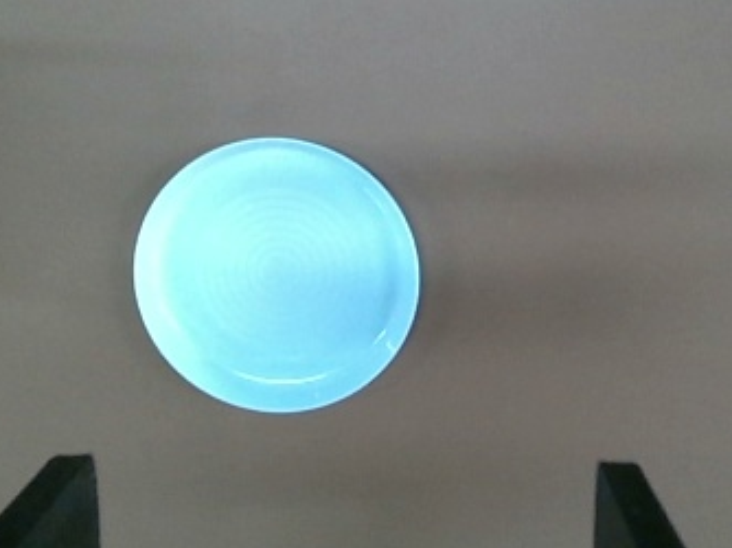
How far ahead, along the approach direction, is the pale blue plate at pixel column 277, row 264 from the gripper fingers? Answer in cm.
39.9 centimeters
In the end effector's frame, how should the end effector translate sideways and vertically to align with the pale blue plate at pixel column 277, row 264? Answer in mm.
Left 74 millimeters, down 46 millimeters
